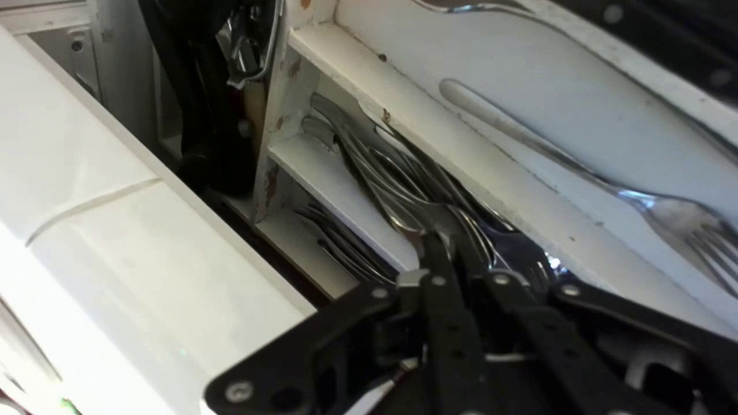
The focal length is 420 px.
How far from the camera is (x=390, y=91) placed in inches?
8.72

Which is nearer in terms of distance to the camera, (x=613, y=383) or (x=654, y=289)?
(x=613, y=383)

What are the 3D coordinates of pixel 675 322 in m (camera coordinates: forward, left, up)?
(0.105, -0.076, -0.028)

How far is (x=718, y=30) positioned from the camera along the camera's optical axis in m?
0.13

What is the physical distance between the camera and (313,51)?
21.9 centimetres

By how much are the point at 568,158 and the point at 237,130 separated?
0.22 m

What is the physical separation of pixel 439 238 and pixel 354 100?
132 mm

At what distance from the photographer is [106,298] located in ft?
0.50

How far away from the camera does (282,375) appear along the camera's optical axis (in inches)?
3.51

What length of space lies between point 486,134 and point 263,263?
131 mm

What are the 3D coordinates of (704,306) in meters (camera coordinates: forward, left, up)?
(0.200, -0.157, -0.045)

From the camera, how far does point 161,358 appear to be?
0.15 m

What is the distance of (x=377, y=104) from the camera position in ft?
0.69

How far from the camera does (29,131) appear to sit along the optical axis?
18.0 centimetres

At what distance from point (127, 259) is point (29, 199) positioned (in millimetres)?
46

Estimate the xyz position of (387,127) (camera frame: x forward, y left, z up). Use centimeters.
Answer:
(24.7, -0.9, 4.9)

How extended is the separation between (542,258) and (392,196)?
93 mm

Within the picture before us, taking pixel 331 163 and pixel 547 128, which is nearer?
pixel 547 128

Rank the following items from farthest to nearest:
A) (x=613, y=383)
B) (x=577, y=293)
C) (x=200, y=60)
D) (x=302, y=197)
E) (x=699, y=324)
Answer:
1. (x=302, y=197)
2. (x=200, y=60)
3. (x=699, y=324)
4. (x=577, y=293)
5. (x=613, y=383)

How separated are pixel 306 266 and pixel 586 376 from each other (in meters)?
0.27

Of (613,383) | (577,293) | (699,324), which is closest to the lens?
(613,383)

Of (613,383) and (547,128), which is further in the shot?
(547,128)

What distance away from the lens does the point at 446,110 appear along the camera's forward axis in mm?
229
